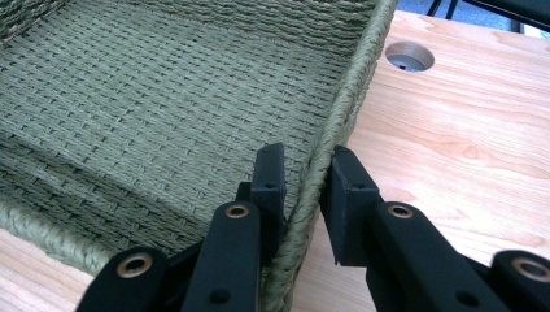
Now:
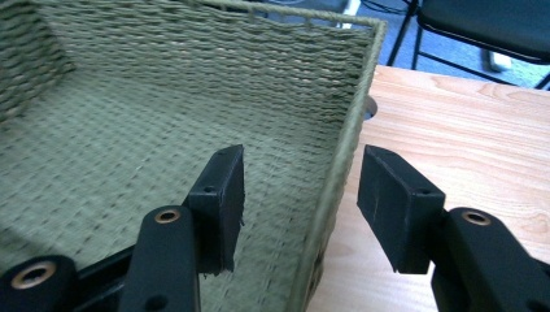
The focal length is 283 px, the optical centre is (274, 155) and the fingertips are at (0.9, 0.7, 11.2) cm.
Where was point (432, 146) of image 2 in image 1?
[497, 101]
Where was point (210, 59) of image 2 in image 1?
out of view
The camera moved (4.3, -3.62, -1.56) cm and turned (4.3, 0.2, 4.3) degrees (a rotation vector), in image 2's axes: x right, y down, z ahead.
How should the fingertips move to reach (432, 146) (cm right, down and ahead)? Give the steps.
In image 1: (497, 101)
Lens distortion: small
Without the rotation = (497, 101) rotated by (-4.3, -0.2, -4.3) degrees = (489, 107)
Parallax in x = 489 − 432 = 57 px
Pixels from centre = 489 − 274 = 215 px
Depth = (focal length × move right − pixels from centre × move ahead) / parallax = (283 × 4.3 − 215 × (-1.56)) / 57 = (1216.9 − (-335.4)) / 57 = 1552.3 / 57 = 27.2 cm
Right of the camera = (x − centre x) × depth / focal length = (432 − 274) × 27.2 / 283 = 15.2 cm
Down from the camera = (y − centre y) × depth / focal length = (146 − 155) × 27.2 / 283 = -0.9 cm
From the fingertips = (right, down, depth) − fingertips = (15.2, -0.9, 27.2) − (0.9, 0.7, 11.2) = (14.3, -1.6, 16.0) cm
Between the fingers? no
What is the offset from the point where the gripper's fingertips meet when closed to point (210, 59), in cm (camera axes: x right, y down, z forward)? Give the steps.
In image 1: out of view, so can't triangulate
Depth ≈ 28.7 cm
Right of the camera = (x − centre x) × depth / focal length = (210 − 274) × 28.7 / 283 = -6.5 cm
Down from the camera = (y − centre y) × depth / focal length = (59 − 155) × 28.7 / 283 = -9.7 cm
From the fingertips = (right, down, depth) − fingertips = (-6.5, -9.7, 28.7) − (0.9, 0.7, 11.2) = (-7.4, -10.4, 17.5) cm
Between the fingers? no
